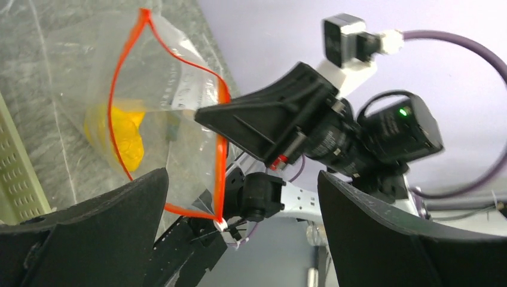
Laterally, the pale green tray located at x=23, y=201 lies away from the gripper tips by 237 millimeters to the left.
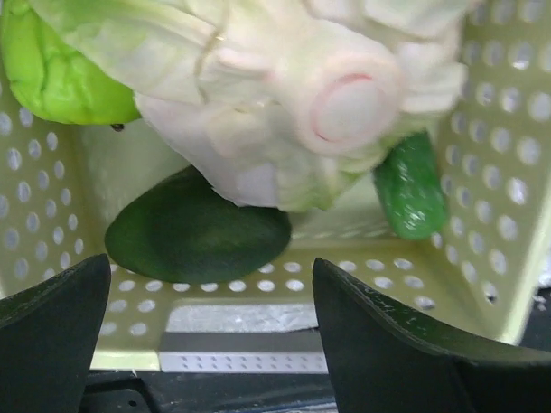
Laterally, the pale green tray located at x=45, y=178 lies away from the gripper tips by 81 millimeters to the left.
